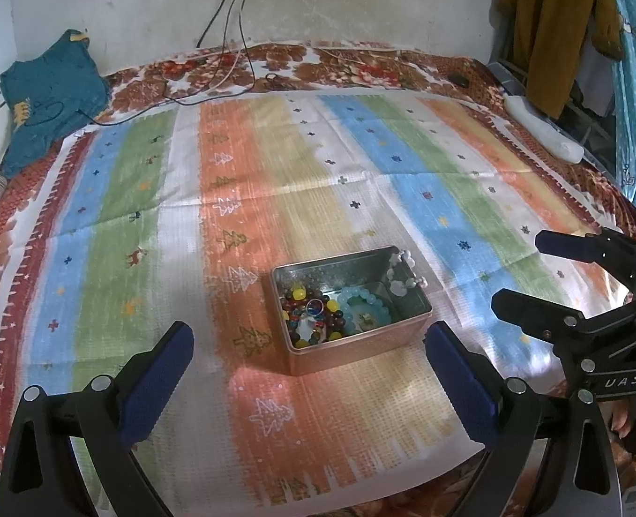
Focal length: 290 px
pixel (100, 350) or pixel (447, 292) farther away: Pixel (447, 292).
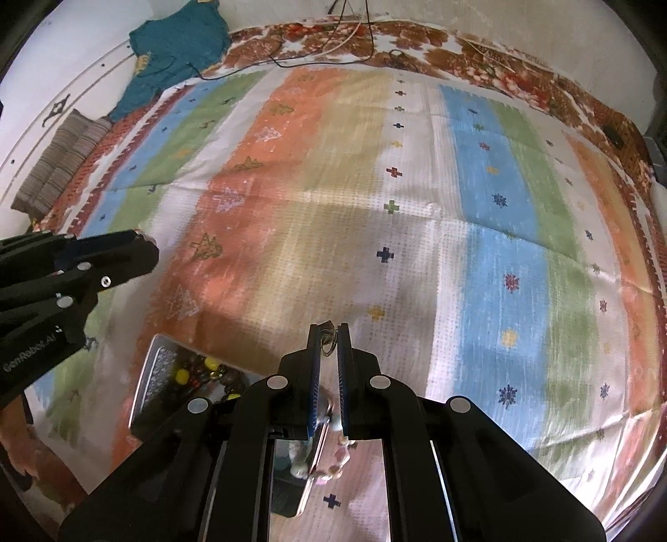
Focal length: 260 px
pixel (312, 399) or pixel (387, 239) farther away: Pixel (387, 239).
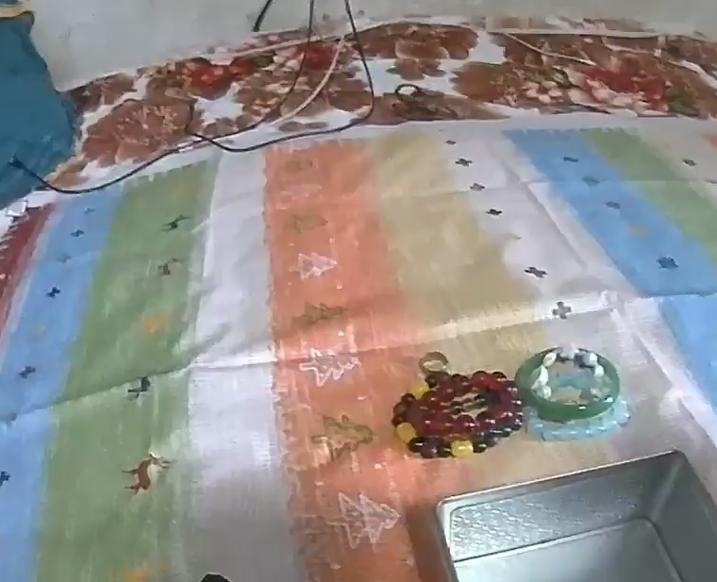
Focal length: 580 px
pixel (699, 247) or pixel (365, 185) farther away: Pixel (365, 185).
